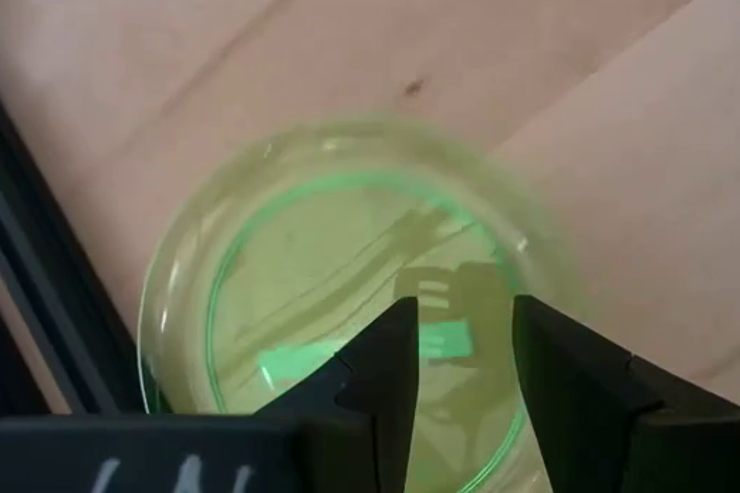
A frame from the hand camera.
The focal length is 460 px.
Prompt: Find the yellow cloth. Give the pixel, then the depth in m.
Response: not in frame

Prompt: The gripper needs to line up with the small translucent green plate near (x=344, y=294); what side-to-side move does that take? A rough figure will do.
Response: left 0.04 metres

